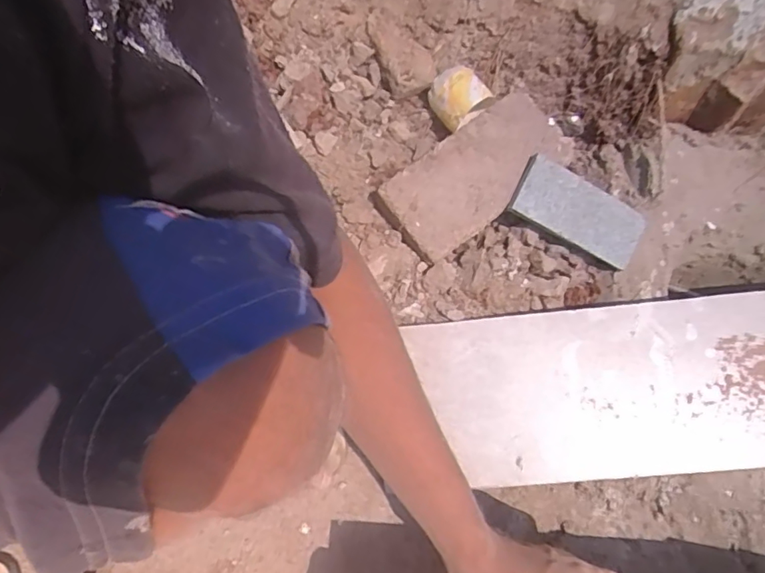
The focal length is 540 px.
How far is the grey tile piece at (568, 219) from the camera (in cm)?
58.6
